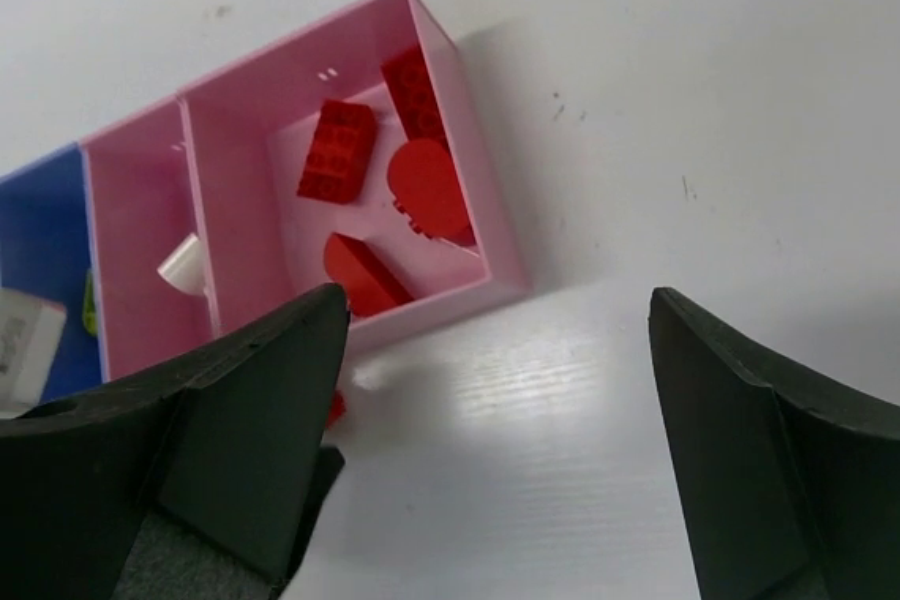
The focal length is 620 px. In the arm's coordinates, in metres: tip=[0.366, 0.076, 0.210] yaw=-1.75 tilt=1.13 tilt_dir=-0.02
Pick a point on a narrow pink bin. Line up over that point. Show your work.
Narrow pink bin: at (209, 163)
Going straight down, the gripper lands at: (622, 339)
Gap right in the image ≈ -0.221 m
Gap up in the image ≈ 0.095 m
Image right, in the arm's axes = (cos(yaw), sin(yaw)) = (cos(-1.75), sin(-1.75)) = (-0.178, -0.984)
Image up, in the arm's axes = (-sin(yaw), cos(yaw)) = (0.984, -0.178)
Move = gap right · image right + gap up · image up = -0.221 · (-0.178, -0.984) + 0.095 · (0.984, -0.178) = (0.133, 0.201) m
Target = tip + move = (0.366, 0.076) + (0.133, 0.201) = (0.499, 0.277) m
Length of the move = √(0.133² + 0.201²) = 0.241 m
Already lined up (within 0.02 m)? 0.241 ≥ 0.02, so no
